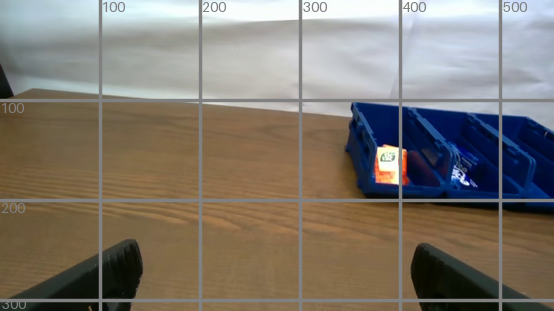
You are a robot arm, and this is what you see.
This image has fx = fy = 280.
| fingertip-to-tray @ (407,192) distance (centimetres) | 31.6 |
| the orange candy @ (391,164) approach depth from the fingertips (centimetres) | 27.1 |
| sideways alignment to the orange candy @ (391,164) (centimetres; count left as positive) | -14.5 |
